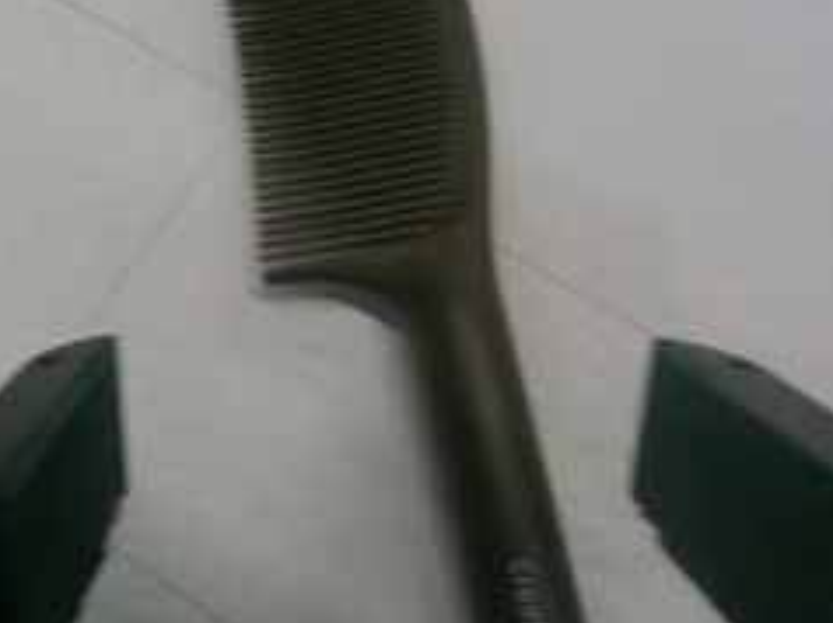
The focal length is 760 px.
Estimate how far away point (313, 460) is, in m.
0.150
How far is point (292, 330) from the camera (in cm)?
15.6
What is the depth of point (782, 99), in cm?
16.7
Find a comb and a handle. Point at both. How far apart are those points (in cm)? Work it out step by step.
Comb: at (358, 68), depth ≈ 16.5 cm
Handle: at (526, 596), depth ≈ 12.8 cm
Offset across the image ≈ 10.6 cm
Depth offset = 16.5 - 12.8 = 3.7 cm
Straight-line distance = √(offset across the image² + depth offset²) = √(10.6² + 3.7²) = 11.2 cm
